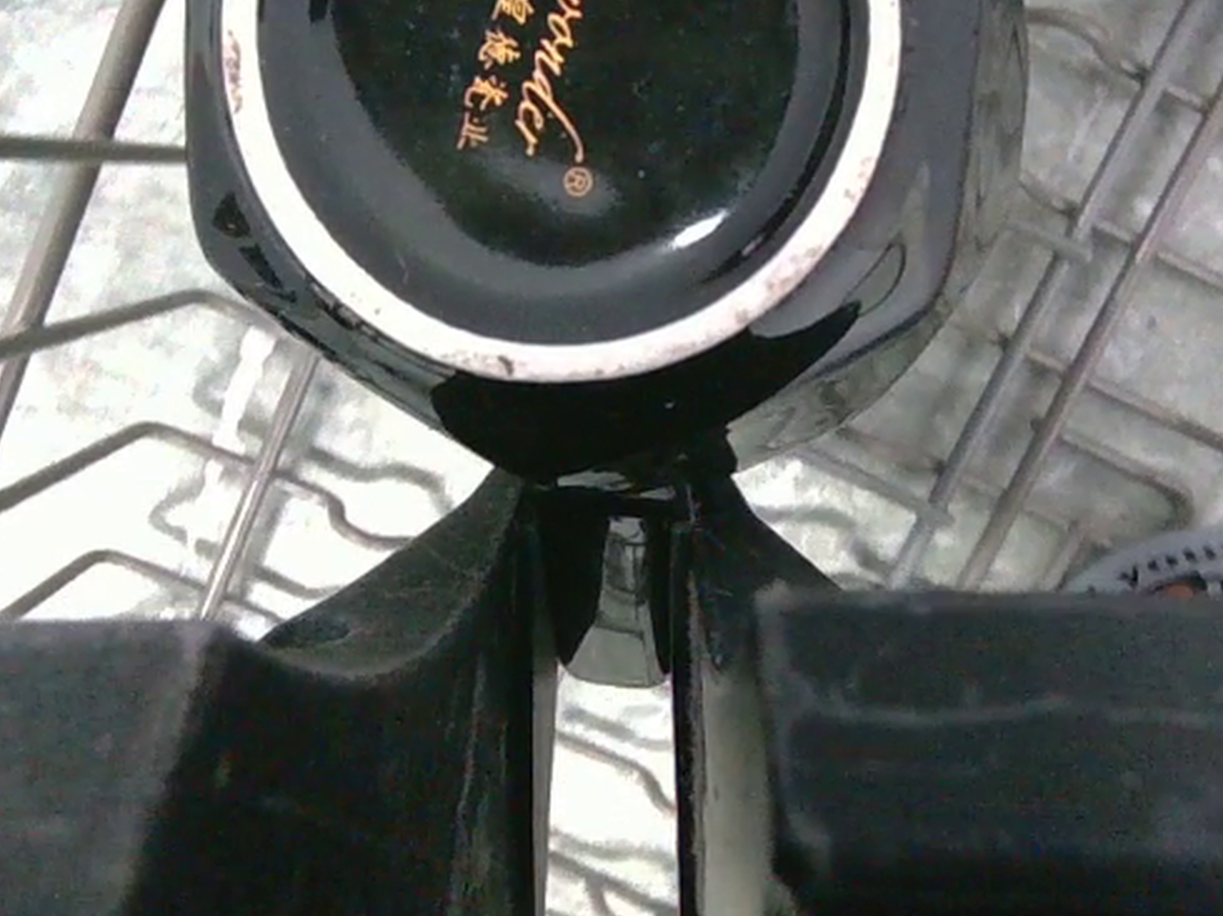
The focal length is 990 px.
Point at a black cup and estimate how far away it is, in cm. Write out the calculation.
Position in the image: (608, 76)
Edge pixels: (188, 113), (1021, 113)
Apparent size = 1021 - 188 = 833 px
Physical size ≈ 8.0 cm
Depth = focal length · physical size / apparent size = 990 · 8.0 / 833 = 9.5 cm
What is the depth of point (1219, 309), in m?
0.20
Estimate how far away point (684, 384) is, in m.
0.09
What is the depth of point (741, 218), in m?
0.09
